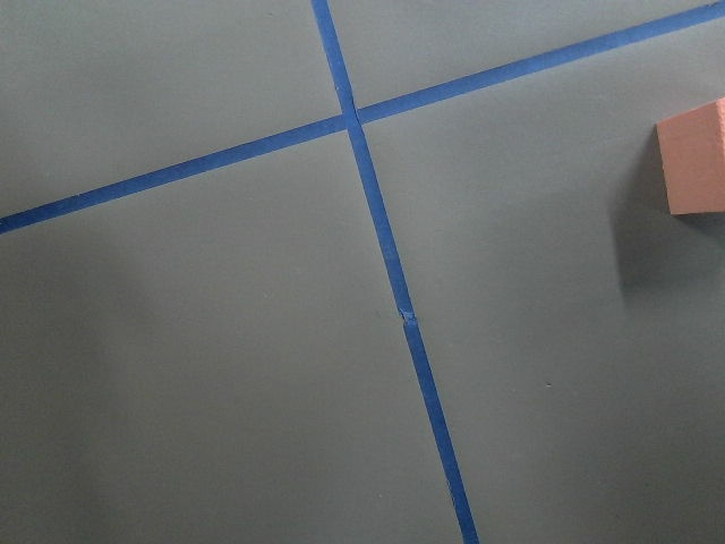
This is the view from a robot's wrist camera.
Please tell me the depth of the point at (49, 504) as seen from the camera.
In this image, the depth of the point at (49, 504) is roughly 37.0cm.
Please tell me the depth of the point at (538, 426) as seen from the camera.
In this image, the depth of the point at (538, 426) is roughly 35.0cm.
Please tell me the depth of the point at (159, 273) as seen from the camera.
In this image, the depth of the point at (159, 273) is roughly 35.2cm.
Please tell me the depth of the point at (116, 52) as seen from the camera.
In this image, the depth of the point at (116, 52) is roughly 34.1cm.
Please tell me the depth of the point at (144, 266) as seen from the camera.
In this image, the depth of the point at (144, 266) is roughly 35.2cm.
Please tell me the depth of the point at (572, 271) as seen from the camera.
In this image, the depth of the point at (572, 271) is roughly 34.0cm.
